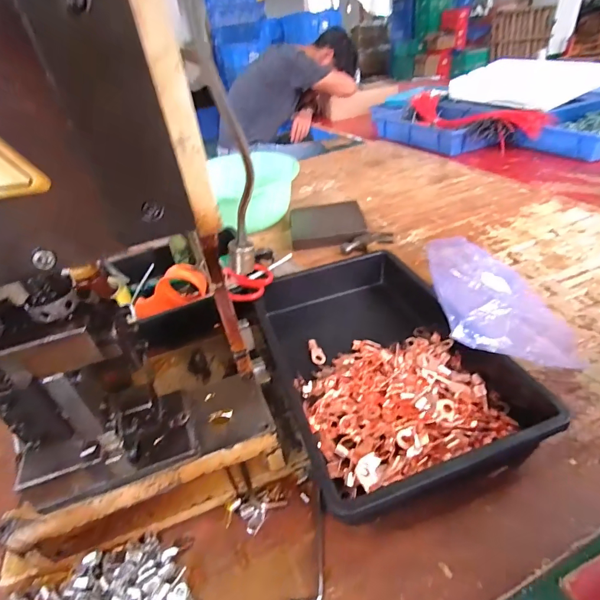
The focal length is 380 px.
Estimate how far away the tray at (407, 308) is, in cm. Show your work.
Endpoints: (324, 504), (568, 409)
Real size ≈ 32.3 cm
Size in pixels = √((568 − 324)² + (504 − 409)²) = 262 px
Depth = focal length × real size / size in pixels = 380 × 32.3 / 262 = 46.8 cm
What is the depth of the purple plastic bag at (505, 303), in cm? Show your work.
Endpoints: (427, 258), (584, 365)
Real size ≈ 25.5 cm
Size in pixels = √((584 − 427)² + (365 − 258)²) = 190 px
Depth = focal length × real size / size in pixels = 380 × 25.5 / 190 = 51.0 cm
